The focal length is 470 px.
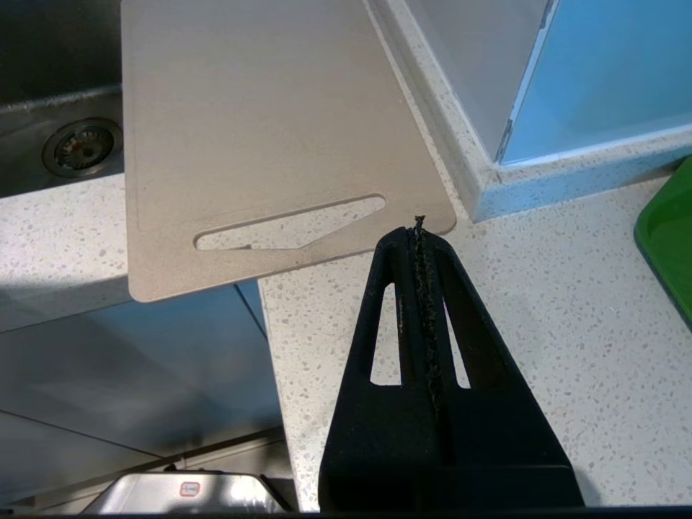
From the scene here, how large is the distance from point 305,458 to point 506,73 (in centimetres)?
25.5

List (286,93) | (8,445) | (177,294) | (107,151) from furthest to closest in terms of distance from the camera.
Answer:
(107,151), (8,445), (286,93), (177,294)

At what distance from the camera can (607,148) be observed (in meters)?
0.322

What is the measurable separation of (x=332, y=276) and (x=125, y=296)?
0.165 metres

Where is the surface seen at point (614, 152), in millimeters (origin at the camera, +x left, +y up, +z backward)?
(-191, 76, -321)

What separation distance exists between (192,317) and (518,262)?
27.6cm

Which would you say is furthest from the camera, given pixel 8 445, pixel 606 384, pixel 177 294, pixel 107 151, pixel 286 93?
pixel 107 151

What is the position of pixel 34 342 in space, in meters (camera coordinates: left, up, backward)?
(0.260, -0.070, -0.398)

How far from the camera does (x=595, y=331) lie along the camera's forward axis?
0.986 feet

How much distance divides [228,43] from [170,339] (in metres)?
0.288

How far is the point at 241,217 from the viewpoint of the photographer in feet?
1.196

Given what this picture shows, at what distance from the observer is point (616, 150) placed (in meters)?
0.321

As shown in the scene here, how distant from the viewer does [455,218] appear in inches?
13.61

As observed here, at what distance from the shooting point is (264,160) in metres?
0.388

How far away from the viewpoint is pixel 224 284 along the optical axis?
339 mm

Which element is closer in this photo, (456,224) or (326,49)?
(456,224)

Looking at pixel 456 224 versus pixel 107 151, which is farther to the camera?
pixel 107 151

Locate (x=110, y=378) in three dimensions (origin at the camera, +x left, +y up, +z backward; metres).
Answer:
(0.245, -0.124, -0.495)

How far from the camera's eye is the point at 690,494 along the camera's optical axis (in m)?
0.249

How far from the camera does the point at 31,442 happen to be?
604 mm

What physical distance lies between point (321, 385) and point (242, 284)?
0.111m

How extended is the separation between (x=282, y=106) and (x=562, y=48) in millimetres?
246

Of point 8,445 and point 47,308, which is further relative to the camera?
point 8,445
